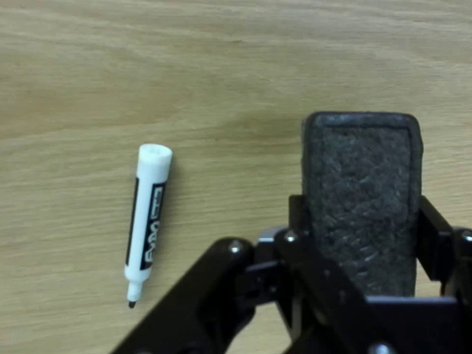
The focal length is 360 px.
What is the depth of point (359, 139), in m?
0.151
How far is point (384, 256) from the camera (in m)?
0.152
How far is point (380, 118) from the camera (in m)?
0.152
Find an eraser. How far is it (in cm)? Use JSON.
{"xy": [363, 187], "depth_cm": 15.1}
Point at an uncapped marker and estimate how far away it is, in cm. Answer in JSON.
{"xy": [147, 221], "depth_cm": 21.9}
